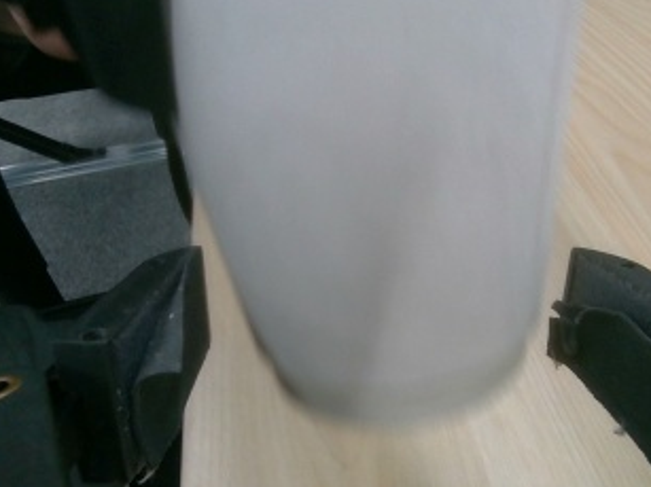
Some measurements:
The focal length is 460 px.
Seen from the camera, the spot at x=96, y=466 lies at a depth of 6.8 centimeters.
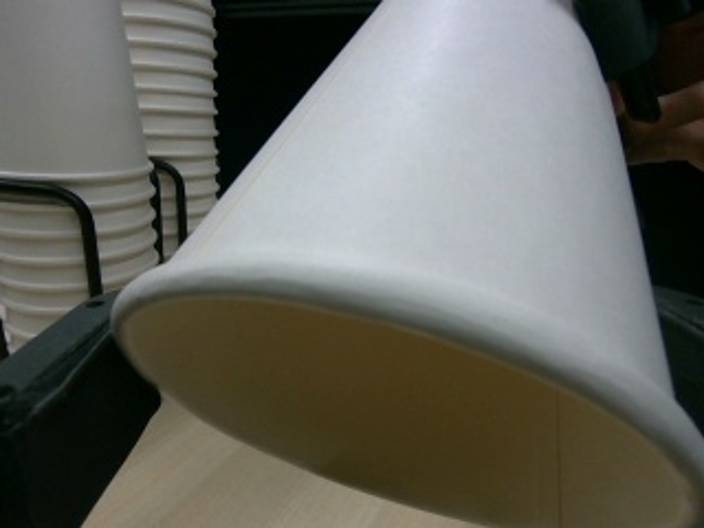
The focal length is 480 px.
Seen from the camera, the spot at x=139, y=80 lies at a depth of 30.0 centimeters.
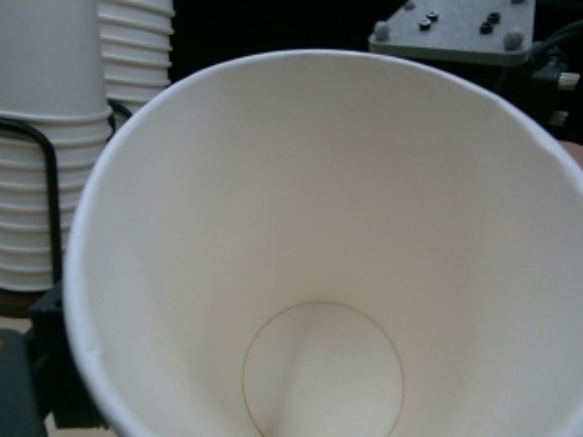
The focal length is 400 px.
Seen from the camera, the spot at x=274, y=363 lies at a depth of 13.2 centimeters.
